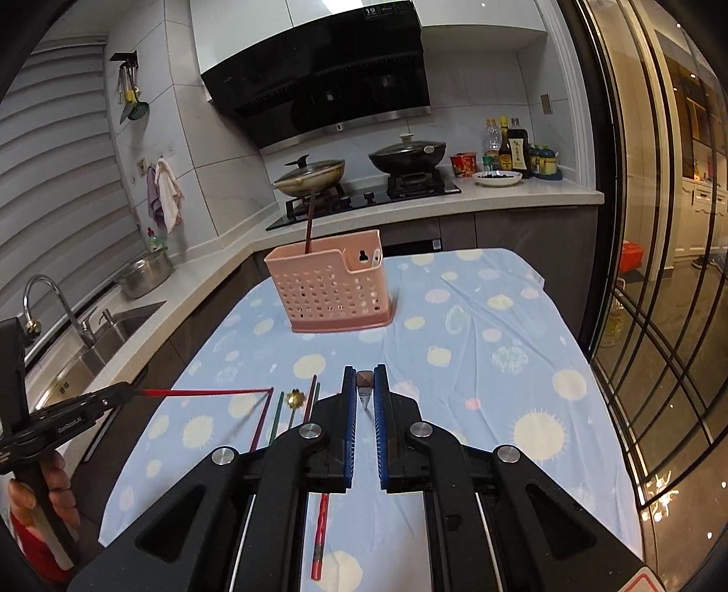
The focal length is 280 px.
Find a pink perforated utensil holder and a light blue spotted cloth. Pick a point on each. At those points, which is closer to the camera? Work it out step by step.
Pink perforated utensil holder: pixel (332, 288), depth ≈ 44.1 cm
Light blue spotted cloth: pixel (476, 342), depth ≈ 38.5 cm
Depths: 38.5 < 44.1
Closer: light blue spotted cloth
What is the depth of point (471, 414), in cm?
28.9
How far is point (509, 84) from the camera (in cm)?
95.2
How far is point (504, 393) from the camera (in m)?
0.299
